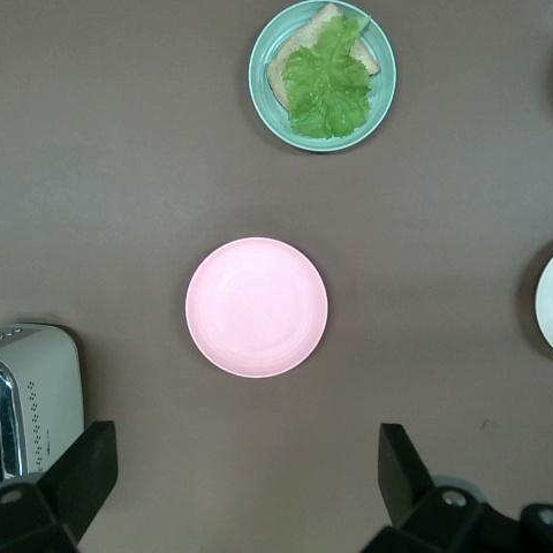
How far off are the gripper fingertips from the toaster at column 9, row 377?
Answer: 0.430 m
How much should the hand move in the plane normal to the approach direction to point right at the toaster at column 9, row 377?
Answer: 0.282 m left, 0.071 m down
